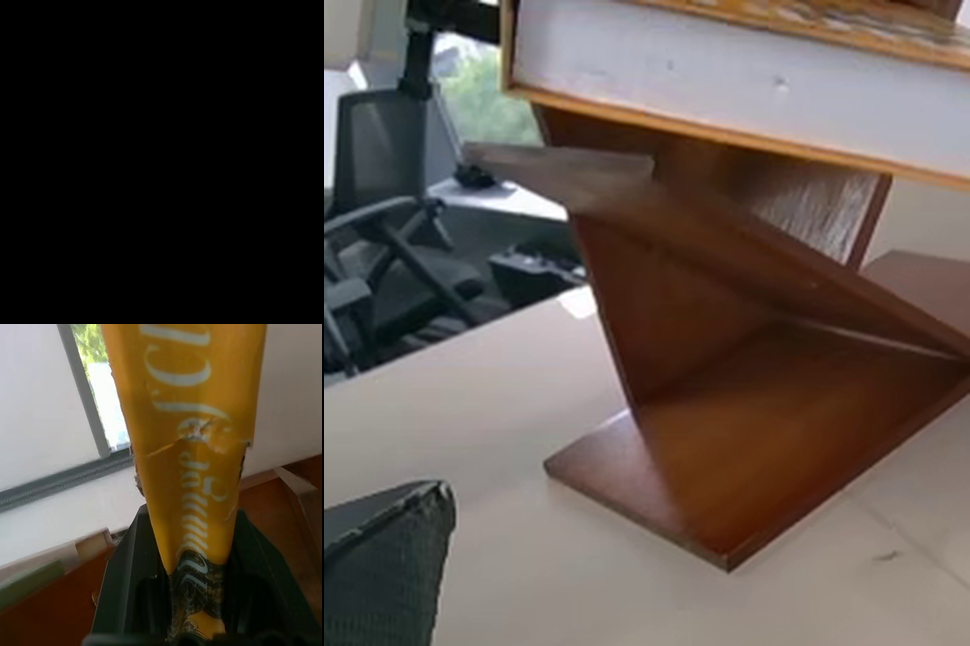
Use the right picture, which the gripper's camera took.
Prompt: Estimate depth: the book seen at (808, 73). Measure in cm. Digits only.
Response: 32.8

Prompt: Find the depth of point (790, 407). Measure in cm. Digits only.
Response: 54.1

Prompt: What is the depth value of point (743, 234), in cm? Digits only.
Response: 45.5

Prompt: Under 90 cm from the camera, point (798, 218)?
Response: yes

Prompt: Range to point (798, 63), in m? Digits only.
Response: 0.327

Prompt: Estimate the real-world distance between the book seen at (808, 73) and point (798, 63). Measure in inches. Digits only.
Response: 0.2

